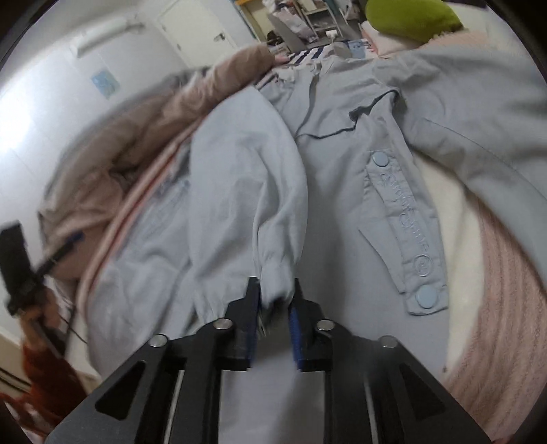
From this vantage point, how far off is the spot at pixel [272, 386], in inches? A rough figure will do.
5
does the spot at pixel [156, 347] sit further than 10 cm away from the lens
No
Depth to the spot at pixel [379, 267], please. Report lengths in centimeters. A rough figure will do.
15
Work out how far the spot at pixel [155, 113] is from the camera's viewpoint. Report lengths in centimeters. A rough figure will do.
60
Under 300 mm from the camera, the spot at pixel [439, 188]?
Yes
